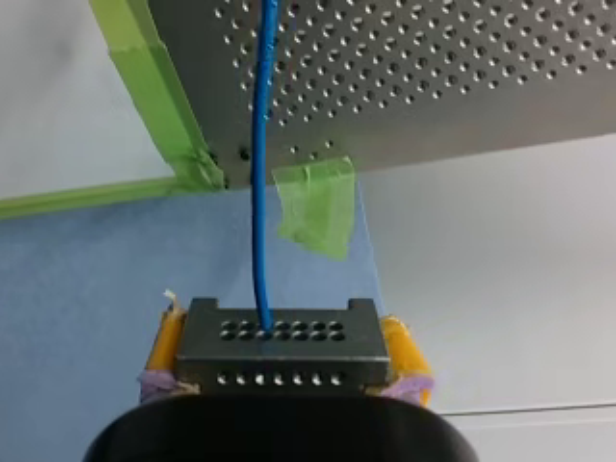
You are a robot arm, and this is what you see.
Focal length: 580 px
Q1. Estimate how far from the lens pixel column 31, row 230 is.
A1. ~0.634 m

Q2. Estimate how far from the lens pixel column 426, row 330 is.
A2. ~0.887 m

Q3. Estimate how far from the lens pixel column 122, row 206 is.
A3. ~0.624 m

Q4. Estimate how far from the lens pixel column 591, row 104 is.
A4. ~0.454 m

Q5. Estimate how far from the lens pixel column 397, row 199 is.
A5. ~0.847 m

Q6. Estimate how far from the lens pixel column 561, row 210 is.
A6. ~0.869 m

